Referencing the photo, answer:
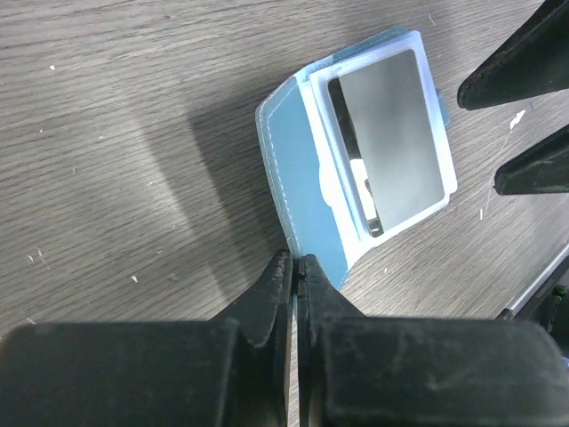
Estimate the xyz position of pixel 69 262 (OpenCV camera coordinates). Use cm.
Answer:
(-7.5, 1.7, 13.6)

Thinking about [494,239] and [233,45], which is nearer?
[233,45]

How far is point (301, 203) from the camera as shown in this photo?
0.166 metres

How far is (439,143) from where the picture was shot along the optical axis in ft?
0.707

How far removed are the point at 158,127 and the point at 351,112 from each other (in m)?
0.088

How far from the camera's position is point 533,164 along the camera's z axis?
0.132 metres

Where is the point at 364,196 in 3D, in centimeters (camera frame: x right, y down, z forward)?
(4.0, -0.9, 19.2)

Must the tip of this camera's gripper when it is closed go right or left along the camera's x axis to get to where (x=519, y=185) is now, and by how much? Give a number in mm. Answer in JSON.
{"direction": "right", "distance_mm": 85}

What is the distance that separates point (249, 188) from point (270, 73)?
5.3cm

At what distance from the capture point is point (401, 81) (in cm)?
19.5

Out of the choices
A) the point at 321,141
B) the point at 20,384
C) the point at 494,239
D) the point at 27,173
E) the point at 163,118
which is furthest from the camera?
the point at 494,239

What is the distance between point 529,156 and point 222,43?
127 mm

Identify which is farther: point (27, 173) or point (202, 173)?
point (202, 173)

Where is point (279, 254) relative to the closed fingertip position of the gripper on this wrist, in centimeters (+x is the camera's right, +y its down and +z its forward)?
(-0.5, -0.4, -0.8)

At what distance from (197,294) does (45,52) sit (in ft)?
0.337

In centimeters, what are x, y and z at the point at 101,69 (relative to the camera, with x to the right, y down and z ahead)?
(-6.4, -5.0, 13.7)

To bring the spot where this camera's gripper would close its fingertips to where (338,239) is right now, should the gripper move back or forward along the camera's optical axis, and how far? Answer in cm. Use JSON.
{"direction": "forward", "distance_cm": 3.6}

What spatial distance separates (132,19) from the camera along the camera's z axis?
14.1cm

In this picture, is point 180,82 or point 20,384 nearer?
point 20,384

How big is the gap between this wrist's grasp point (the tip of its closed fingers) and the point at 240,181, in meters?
0.045

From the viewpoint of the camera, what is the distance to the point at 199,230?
6.39 inches

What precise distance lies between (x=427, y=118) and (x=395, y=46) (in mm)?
43

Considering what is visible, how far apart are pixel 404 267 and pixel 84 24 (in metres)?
0.205

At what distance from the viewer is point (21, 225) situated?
128mm

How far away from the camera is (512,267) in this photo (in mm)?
324

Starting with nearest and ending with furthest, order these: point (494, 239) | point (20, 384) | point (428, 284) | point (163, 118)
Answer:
point (20, 384), point (163, 118), point (428, 284), point (494, 239)

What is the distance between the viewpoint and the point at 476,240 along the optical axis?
0.286 metres
